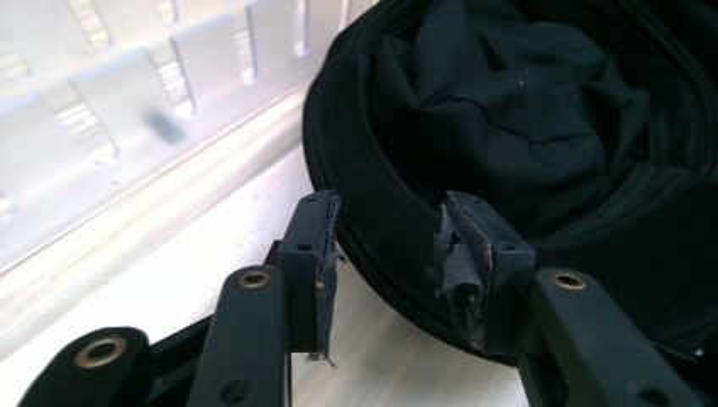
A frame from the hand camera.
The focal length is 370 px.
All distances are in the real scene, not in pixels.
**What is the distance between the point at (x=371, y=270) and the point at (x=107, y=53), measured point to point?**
11.4 centimeters

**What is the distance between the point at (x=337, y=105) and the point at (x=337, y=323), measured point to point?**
9.6 centimeters

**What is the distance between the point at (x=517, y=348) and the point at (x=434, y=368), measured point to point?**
8.6 centimeters

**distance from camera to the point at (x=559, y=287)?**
6.7 centimeters

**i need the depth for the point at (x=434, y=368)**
15.3 centimeters

